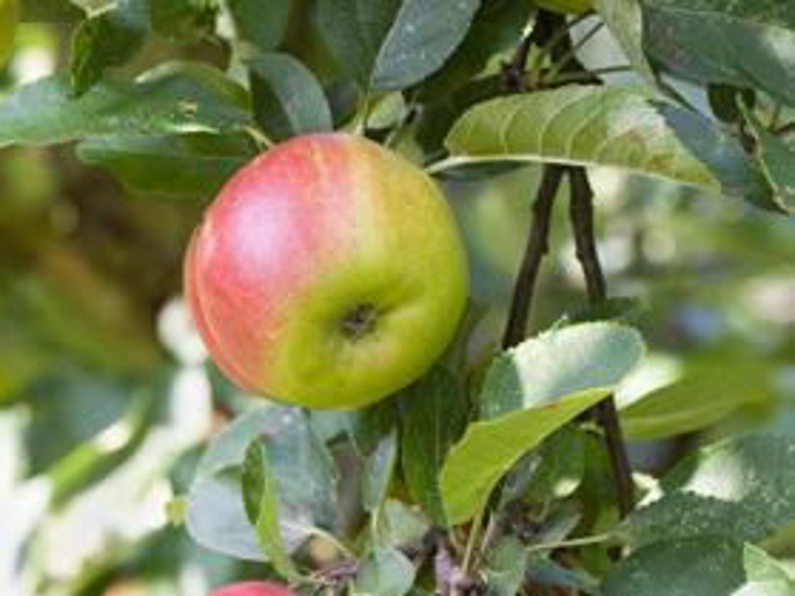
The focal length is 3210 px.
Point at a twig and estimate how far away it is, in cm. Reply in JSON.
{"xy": [599, 298], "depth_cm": 85.9}
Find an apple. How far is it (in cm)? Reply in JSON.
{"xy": [326, 272], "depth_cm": 80.4}
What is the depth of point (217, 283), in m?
0.817
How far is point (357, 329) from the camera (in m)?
0.818
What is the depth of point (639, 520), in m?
0.829
